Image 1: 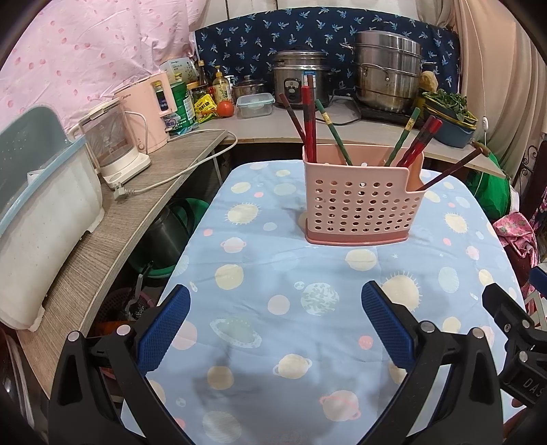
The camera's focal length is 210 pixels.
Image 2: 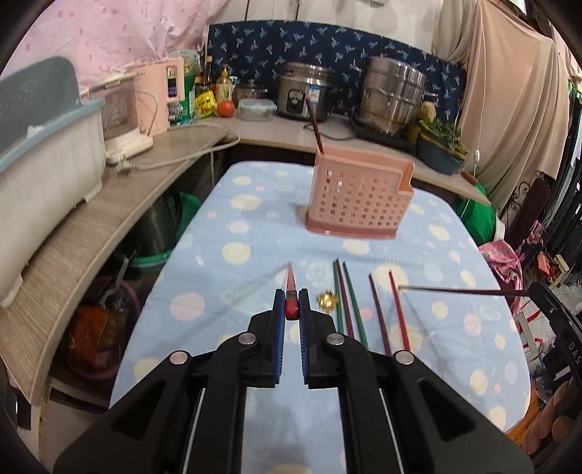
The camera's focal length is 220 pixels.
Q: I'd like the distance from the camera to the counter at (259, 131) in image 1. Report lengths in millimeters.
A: 630
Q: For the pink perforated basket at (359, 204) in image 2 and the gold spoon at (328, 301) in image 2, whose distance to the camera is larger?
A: pink perforated basket
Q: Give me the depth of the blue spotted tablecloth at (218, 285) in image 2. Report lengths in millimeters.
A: 299
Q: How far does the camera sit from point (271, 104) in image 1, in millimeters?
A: 724
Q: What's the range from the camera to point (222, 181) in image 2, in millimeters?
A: 513
